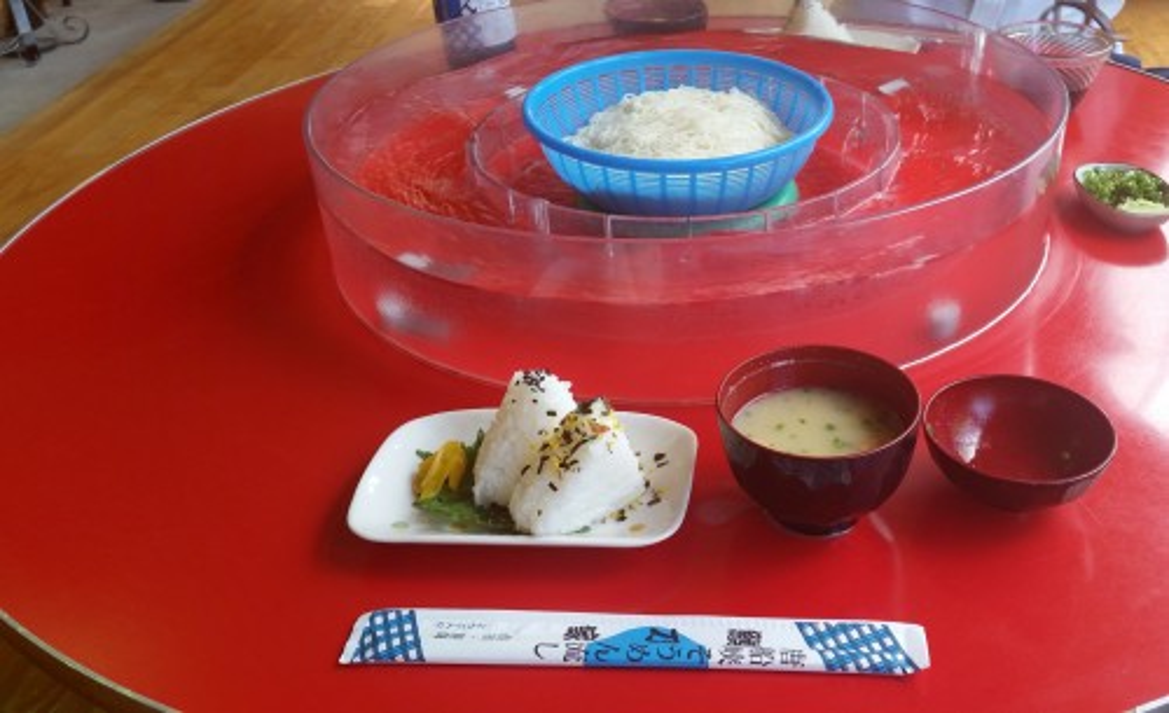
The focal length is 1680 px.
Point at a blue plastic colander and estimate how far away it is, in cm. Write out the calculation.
Location: (676, 174)
Endpoints: (529, 129), (826, 129)
Size in pixels = 826 − 529 = 297 px
Actual size ≈ 18.4 cm
Distance from the camera = focal length × actual size / size in pixels = 1680 × 18.4 / 297 = 104.1 cm
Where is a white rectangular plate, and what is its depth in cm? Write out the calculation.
Location: (429, 433)
Endpoints: (354, 494), (690, 485)
Size in pixels = √((690 − 354)² + (494 − 485)²) = 336 px
Actual size ≈ 16.5 cm
Distance from the camera = focal length × actual size / size in pixels = 1680 × 16.5 / 336 = 82.5 cm
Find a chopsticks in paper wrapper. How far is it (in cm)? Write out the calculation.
Location: (637, 641)
Endpoints: (351, 637), (927, 646)
Size in pixels = √((927 − 351)² + (646 − 637)²) = 576 px
Actual size ≈ 25.6 cm
Distance from the camera = focal length × actual size / size in pixels = 1680 × 25.6 / 576 = 74.7 cm
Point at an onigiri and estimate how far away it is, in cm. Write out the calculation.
Location: (578, 475)
Endpoints: (524, 531), (623, 428)
Size in pixels = √((623 − 524)² + (531 − 428)²) = 143 px
Actual size ≈ 6.7 cm
Distance from the camera = focal length × actual size / size in pixels = 1680 × 6.7 / 143 = 78.7 cm
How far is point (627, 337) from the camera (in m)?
0.936
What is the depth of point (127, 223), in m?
1.151
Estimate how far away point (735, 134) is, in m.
1.007
